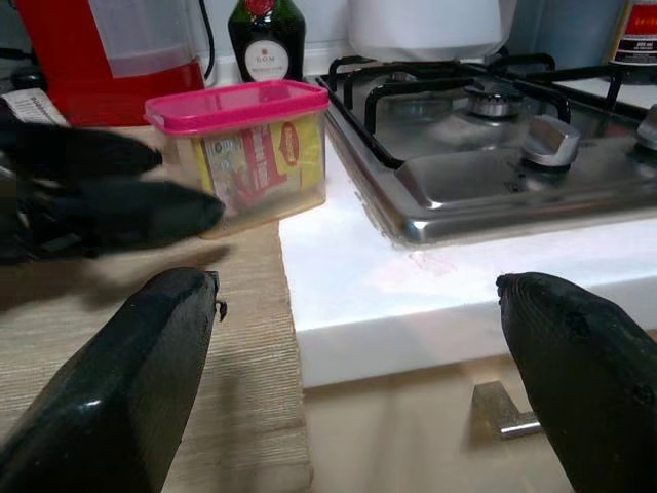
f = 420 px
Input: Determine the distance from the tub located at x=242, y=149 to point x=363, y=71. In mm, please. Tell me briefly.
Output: The straight-line distance between the tub located at x=242, y=149 and point x=363, y=71 is 279mm.
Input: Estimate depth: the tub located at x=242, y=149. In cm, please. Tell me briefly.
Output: The camera is separated from the tub located at x=242, y=149 by 20.8cm.
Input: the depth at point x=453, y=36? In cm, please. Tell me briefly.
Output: The depth of point x=453, y=36 is 42.4cm.
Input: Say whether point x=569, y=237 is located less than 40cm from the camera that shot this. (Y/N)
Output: Y
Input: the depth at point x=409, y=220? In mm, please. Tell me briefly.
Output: The camera sees point x=409, y=220 at a depth of 215mm.
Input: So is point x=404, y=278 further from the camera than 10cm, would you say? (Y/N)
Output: Y
